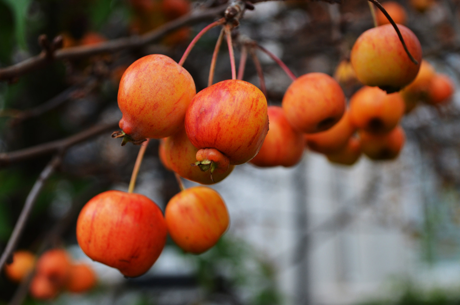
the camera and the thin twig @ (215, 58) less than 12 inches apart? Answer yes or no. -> Yes.
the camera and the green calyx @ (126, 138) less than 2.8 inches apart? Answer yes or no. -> No.
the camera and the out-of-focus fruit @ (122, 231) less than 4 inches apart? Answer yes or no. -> No.
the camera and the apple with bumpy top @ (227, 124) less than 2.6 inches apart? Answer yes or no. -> No.
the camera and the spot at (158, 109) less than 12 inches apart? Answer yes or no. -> Yes.
